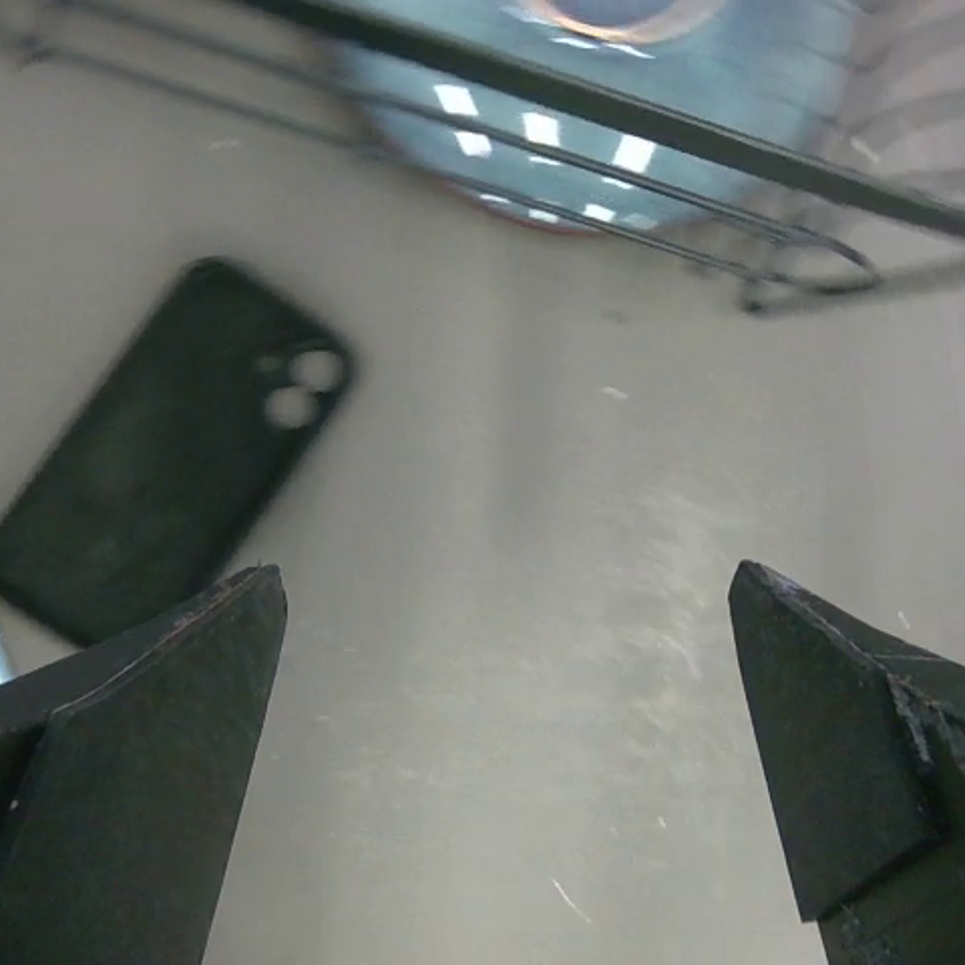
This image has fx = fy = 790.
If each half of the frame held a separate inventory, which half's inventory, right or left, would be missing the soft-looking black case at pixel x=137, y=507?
right
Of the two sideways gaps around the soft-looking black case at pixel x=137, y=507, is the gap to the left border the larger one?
no
